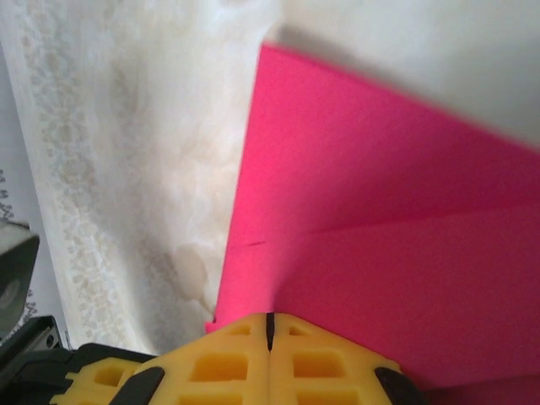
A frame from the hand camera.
(1) With respect to the gripper, is the paper @ (380, 211) located on the left or on the right?
Solution: right
(2) wrist view, how much up or down to line the jaws with the paper @ (380, 211) in inches? Roughly is fine.
Solution: 2 up
